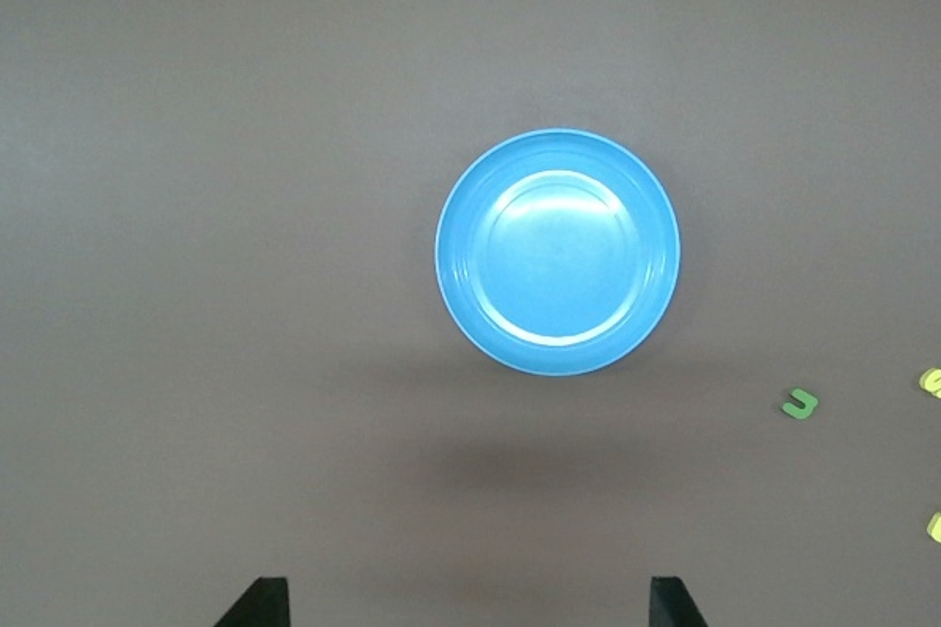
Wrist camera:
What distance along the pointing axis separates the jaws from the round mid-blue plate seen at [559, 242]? About 35.8 centimetres.
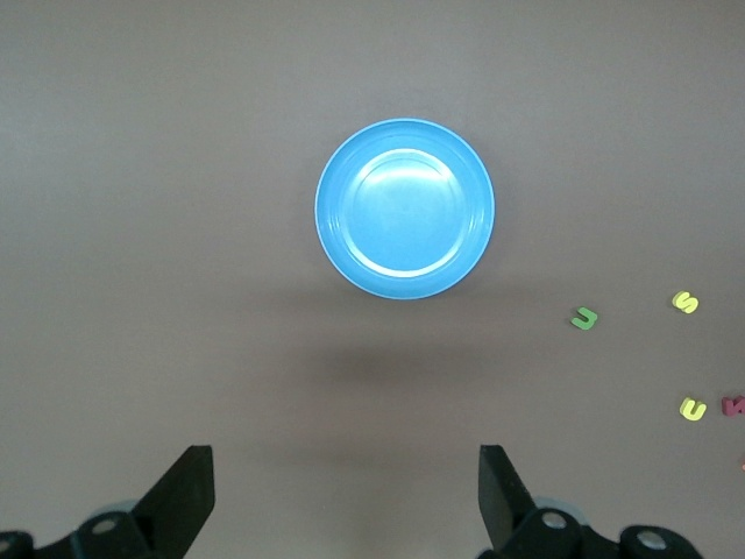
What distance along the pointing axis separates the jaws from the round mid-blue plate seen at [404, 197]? About 35.9 centimetres.
